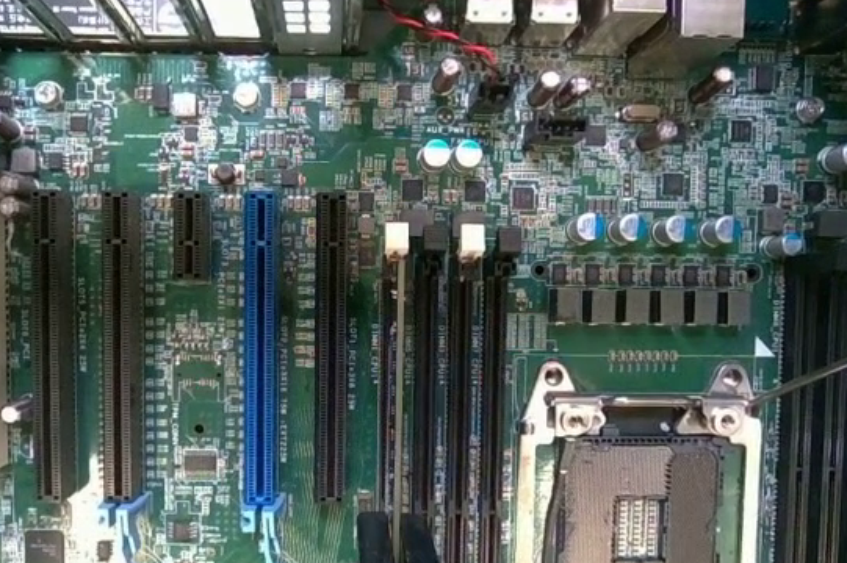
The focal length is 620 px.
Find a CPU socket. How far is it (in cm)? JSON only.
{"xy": [644, 504], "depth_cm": 18.8}
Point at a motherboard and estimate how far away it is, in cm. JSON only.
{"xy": [207, 152], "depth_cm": 18.3}
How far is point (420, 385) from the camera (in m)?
0.185
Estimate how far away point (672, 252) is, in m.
0.186
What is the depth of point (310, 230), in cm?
18.6
